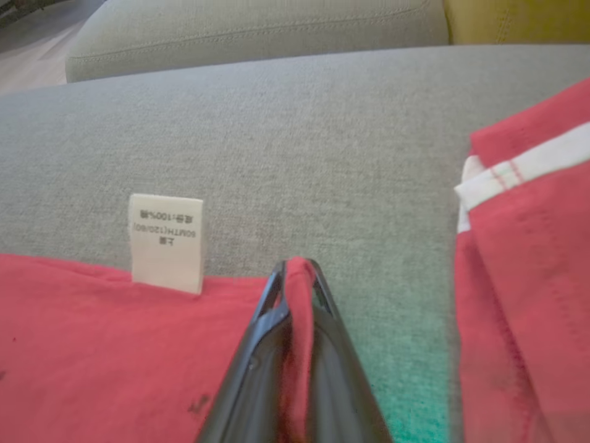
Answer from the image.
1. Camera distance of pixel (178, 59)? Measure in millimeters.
414
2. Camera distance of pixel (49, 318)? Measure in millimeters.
106
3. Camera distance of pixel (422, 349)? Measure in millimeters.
88
